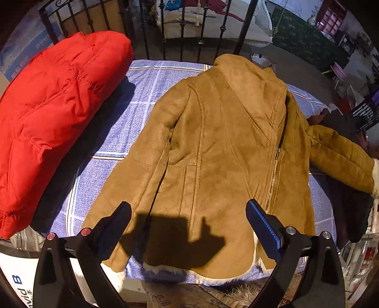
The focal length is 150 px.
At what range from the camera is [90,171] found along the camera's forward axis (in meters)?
0.29

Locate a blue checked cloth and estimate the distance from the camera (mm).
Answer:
[133,123], 338 mm

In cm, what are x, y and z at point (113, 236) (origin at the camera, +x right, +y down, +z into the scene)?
(-4.9, 5.1, 7.6)

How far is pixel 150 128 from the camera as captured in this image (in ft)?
0.81

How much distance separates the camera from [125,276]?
0.20 meters

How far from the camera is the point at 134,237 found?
206 mm

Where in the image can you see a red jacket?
(54, 113)

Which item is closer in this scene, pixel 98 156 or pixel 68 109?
pixel 68 109

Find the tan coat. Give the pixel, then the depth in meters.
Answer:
(213, 146), 0.291 meters

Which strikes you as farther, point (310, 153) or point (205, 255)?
point (310, 153)

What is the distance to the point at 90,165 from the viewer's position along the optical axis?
0.29m

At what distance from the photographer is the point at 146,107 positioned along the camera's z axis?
13.92 inches

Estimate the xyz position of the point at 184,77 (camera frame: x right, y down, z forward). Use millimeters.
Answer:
(-12, -245, 389)

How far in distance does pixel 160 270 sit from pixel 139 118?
34.2cm

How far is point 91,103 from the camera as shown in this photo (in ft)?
0.71

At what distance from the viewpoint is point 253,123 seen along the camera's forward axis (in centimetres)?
30.7

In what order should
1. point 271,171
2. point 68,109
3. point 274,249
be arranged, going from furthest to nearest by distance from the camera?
point 271,171 > point 68,109 > point 274,249

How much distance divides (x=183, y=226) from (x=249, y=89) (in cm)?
35.8

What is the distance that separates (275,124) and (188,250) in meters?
0.33

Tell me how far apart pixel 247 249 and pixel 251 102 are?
1.076 feet
